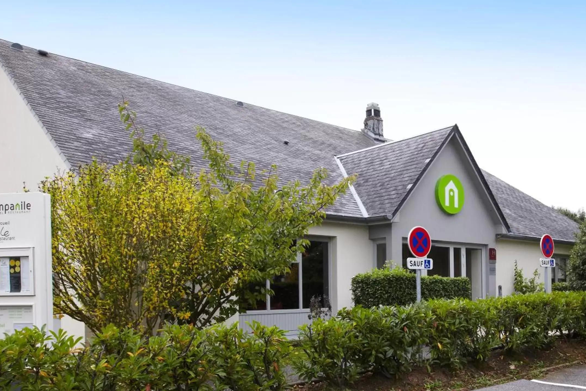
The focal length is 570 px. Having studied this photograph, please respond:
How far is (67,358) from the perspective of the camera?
551 centimetres

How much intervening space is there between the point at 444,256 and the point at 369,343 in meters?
9.55

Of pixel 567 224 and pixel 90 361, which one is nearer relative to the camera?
pixel 90 361

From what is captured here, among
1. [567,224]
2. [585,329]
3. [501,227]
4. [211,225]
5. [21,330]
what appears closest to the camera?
[21,330]

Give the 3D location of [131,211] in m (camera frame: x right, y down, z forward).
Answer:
(-1.96, 0.20, 7.10)

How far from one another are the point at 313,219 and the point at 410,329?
227 cm

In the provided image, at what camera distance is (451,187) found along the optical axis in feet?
54.4

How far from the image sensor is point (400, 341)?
810cm

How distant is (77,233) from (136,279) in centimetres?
91

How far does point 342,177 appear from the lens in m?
18.1

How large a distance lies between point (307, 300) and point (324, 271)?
0.87 metres

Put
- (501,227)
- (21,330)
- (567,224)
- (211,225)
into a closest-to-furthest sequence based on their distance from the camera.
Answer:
(21,330)
(211,225)
(501,227)
(567,224)

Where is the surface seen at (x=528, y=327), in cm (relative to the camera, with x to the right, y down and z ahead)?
(430, 241, 1015)

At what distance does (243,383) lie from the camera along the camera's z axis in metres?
6.52

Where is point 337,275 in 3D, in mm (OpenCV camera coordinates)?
(1130, 2021, 14428)

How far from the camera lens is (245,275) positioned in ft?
26.0

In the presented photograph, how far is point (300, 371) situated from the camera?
7.47m

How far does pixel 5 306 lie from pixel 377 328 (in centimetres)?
474

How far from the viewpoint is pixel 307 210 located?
29.4 ft

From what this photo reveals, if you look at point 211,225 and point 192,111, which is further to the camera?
point 192,111

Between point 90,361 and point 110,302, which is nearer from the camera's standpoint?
point 90,361

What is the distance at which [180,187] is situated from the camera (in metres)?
7.47

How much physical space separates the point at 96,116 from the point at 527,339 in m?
11.0
